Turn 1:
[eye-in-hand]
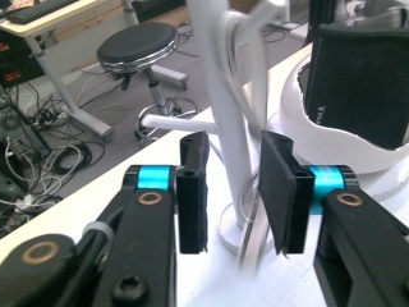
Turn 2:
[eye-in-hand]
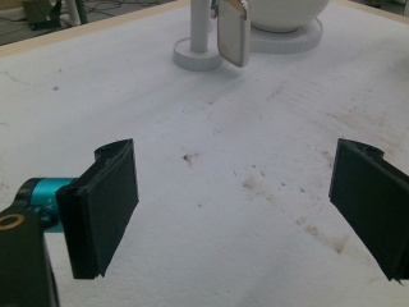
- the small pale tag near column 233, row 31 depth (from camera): 10.9 in
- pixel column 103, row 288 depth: 5.7 in
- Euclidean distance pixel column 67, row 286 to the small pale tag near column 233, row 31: 10.0 in
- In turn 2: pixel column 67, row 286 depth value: 5.7 in
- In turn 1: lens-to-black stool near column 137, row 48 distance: 39.1 in
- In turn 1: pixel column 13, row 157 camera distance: 54.8 in
